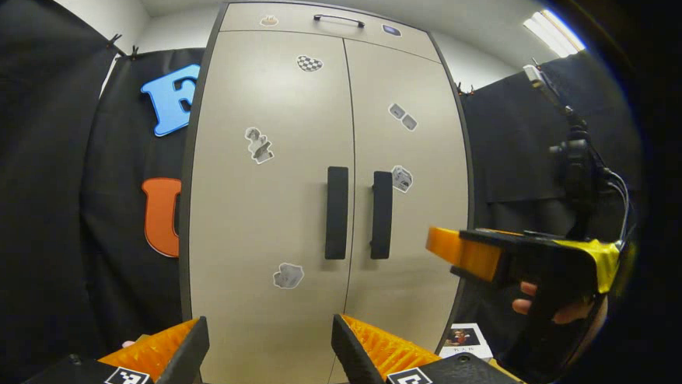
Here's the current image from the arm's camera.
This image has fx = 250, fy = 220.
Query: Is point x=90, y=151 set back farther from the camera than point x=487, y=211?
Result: no
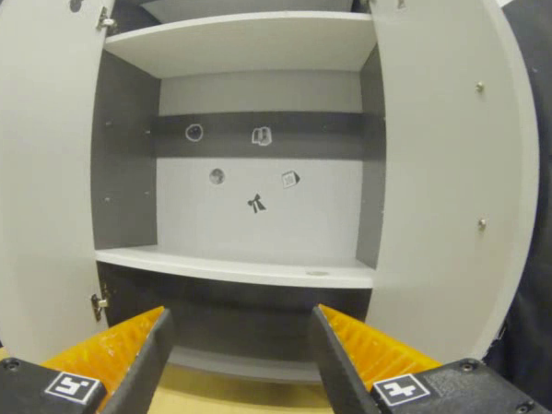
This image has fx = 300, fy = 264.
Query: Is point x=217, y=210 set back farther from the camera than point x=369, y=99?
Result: yes
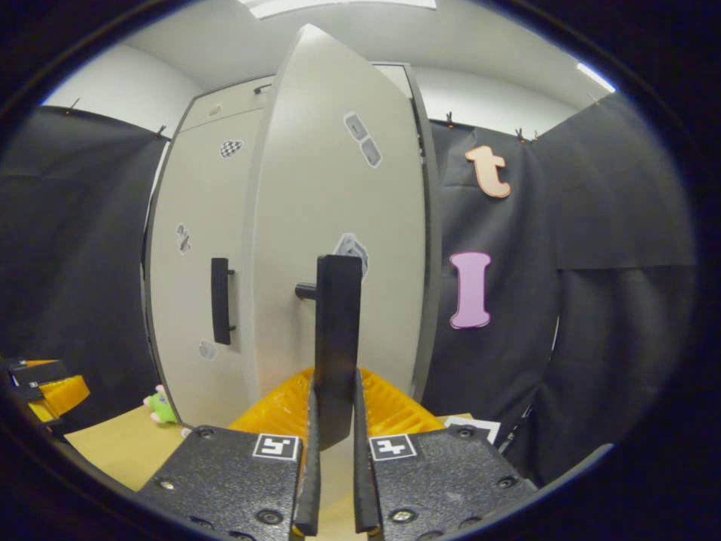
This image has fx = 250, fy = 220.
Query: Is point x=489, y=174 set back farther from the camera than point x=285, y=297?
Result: yes
